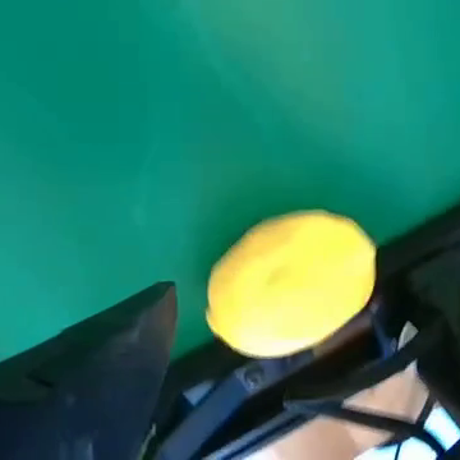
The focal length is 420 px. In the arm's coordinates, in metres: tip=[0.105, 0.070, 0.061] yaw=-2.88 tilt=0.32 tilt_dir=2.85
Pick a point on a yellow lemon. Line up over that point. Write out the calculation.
Yellow lemon: pixel (291, 281)
Where the gripper would land: (291, 246)
Offset right in the image ≈ -0.001 m
Offset up in the image ≈ -0.009 m
Image right, in the arm's axes = (cos(yaw), sin(yaw)) = (cos(-2.88), sin(-2.88)) = (-0.966, -0.259)
Image up, in the arm's axes = (-sin(yaw), cos(yaw)) = (0.259, -0.966)
Move = offset right × image right + offset up × image up = -0.001 × (-0.966, -0.259) + (-0.009) × (0.259, -0.966) = (-0.001, 0.009) m
Goal = tip + move = (0.105, 0.070) + (-0.001, 0.009) = (0.104, 0.079) m
Length of the move = √((-0.001)² + 0.009²) = 0.009 m
Lined up to begin with (within 0.02 m)? 0.009 < 0.02, so yes
